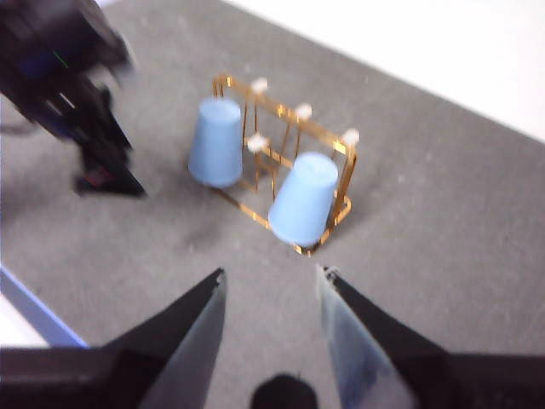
Measured in 3D, the distance from point (248, 311) to the rack near (345, 170) is 22.4 centimeters.
Between the rack near (345, 170) and point (227, 72), the more distant from the lens is point (227, 72).
Point (248, 311) lies at roughly 50.0 centimeters from the camera.
The distance between the lens and point (379, 32) is 80.5 centimeters.
